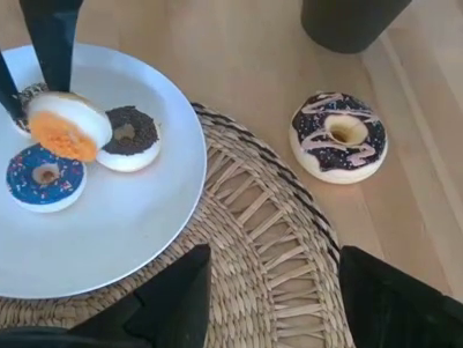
- Suppose a bug flipped the camera feed horizontally. Would the chocolate-topped donut at pixel (x=337, y=128) then show up to the right or left of the blue sprinkled donut at pixel (x=47, y=179)?
- Left.
- From the camera, which is not to the right of the other, the chocolate-topped donut at pixel (x=337, y=128) or the blue sprinkled donut at pixel (x=47, y=179)?
- The blue sprinkled donut.
- To drag the orange-crumbed donut at pixel (x=57, y=133) away from the centre of the photo, which way should it be pulled, left or right?
- Left.
- Would rotating the camera to the right push the white plate at pixel (x=16, y=253) further from the centre of view?
- Yes.
- If this image were displayed mirrored, would the part of the white plate at pixel (x=16, y=253) show up on the left or right half?
- Right.
